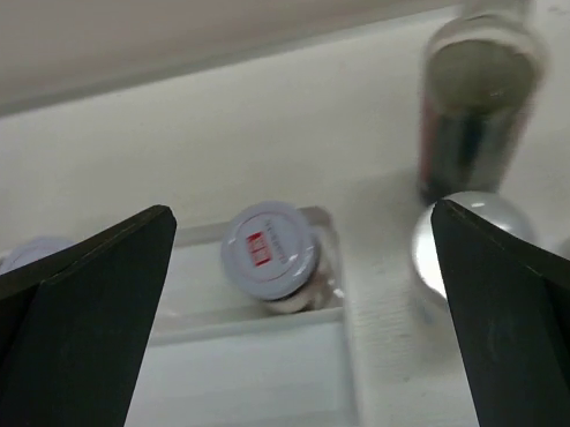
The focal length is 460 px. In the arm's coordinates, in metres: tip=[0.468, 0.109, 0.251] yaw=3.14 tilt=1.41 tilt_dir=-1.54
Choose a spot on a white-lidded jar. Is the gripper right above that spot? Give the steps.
White-lidded jar: at (275, 260)
Where the gripper would land: (369, 330)
Error right in the picture ≈ -0.047 m
Error up in the picture ≈ 0.027 m
Picture right, in the arm's axes = (cos(yaw), sin(yaw)) = (cos(3.14), sin(3.14)) = (-1.000, 0.002)
Picture up, in the arm's axes = (-sin(yaw), cos(yaw)) = (-0.002, -1.000)
Move = error right · picture right + error up · picture up = -0.047 · (-1.000, 0.002) + 0.027 · (-0.002, -1.000) = (0.047, -0.027) m
New position = tip + move = (0.468, 0.109) + (0.047, -0.027) = (0.515, 0.082) m
Distance to move = √(0.047² + (-0.027)²) = 0.054 m
Lined up (within 0.02 m)? 0.054 ≥ 0.02, so no
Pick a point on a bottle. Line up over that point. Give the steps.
Bottle: at (485, 60)
Where the gripper would land: (369, 330)
Error right in the picture ≈ 0.080 m
Error up in the picture ≈ 0.089 m
Picture right, in the arm's axes = (cos(yaw), sin(yaw)) = (cos(3.14), sin(3.14)) = (-1.000, 0.002)
Picture up, in the arm's axes = (-sin(yaw), cos(yaw)) = (-0.002, -1.000)
Move = error right · picture right + error up · picture up = 0.080 · (-1.000, 0.002) + 0.089 · (-0.002, -1.000) = (-0.080, -0.089) m
New position = tip + move = (0.468, 0.109) + (-0.080, -0.089) = (0.388, 0.020) m
Distance to move = √((-0.080)² + (-0.089)²) = 0.120 m
Lined up before the move (within 0.02 m)? 0.120 ≥ 0.02, so no
